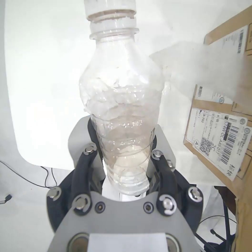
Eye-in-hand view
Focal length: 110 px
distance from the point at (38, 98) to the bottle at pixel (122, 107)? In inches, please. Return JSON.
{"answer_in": 10.4}

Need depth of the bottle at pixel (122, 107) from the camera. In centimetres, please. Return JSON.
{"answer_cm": 7.8}

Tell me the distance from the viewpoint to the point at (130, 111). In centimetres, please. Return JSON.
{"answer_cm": 8.0}

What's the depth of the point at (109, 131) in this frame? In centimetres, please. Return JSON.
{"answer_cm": 8.8}

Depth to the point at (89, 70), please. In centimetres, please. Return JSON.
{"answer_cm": 7.5}

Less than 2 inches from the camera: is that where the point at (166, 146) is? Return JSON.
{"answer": false}

